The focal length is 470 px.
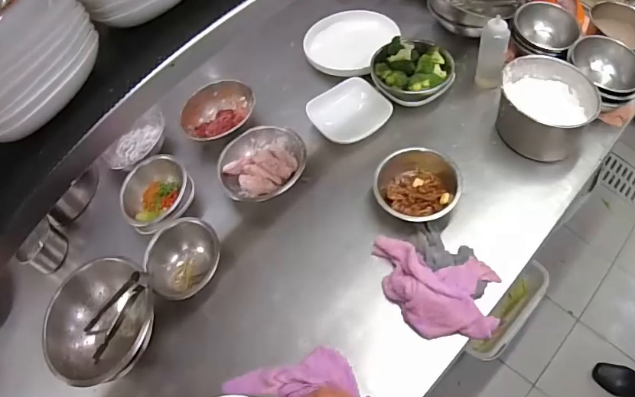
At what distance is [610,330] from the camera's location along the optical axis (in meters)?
1.489

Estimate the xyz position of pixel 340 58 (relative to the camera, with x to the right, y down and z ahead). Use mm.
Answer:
(43, -325, 1061)

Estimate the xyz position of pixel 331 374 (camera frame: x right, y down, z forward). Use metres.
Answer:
(0.017, 0.282, 0.722)

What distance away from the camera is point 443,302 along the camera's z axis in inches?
28.05

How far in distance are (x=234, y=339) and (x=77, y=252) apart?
1.574 feet

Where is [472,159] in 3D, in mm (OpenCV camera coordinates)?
(309, -85, 916)

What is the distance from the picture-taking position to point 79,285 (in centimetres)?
81.2

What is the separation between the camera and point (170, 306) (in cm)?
82.7

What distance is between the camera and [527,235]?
31.77 inches

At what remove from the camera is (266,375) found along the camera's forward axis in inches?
28.71

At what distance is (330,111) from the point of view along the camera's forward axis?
96.1 cm

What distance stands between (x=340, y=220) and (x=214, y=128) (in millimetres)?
363

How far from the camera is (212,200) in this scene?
982 mm

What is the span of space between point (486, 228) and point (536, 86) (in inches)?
13.06

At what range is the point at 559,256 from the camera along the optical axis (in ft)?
5.534
